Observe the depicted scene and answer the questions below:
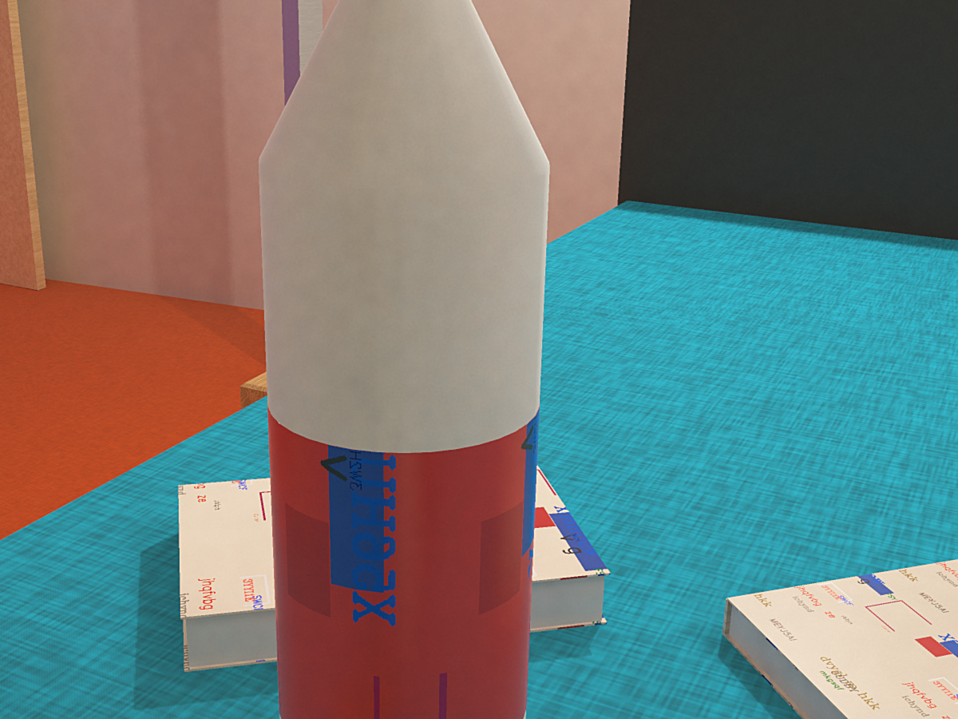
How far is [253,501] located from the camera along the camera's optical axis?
1.977ft

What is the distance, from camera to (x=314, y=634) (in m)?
0.381

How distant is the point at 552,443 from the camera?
746 mm

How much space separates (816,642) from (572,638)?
0.106 meters

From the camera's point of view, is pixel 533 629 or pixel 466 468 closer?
pixel 466 468

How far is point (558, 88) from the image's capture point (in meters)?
2.741

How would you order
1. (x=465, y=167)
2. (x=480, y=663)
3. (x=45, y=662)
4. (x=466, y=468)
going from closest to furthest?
(x=465, y=167), (x=466, y=468), (x=480, y=663), (x=45, y=662)

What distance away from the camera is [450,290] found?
336mm

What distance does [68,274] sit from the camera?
11.166 ft

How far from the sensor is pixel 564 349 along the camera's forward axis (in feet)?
3.001

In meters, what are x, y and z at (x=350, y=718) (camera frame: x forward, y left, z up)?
(0.384, 0.041, -0.115)

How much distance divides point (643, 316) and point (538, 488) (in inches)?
15.79

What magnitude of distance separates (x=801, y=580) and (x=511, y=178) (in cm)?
33.8

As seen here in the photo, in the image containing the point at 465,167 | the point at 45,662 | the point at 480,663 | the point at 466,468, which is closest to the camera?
the point at 465,167

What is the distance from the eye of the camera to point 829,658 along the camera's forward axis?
49.6 cm

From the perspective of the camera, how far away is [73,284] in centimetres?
338.7

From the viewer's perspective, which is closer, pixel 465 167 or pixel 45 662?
pixel 465 167

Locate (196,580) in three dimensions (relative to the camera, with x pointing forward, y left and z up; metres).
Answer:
(0.529, 0.124, -0.097)

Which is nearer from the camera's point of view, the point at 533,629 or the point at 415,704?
the point at 415,704

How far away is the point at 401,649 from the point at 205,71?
9.439 feet

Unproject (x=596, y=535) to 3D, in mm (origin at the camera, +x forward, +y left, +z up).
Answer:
(633, -62, -93)

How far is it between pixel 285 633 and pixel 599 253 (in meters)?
0.839

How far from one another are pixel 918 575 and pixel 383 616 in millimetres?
306
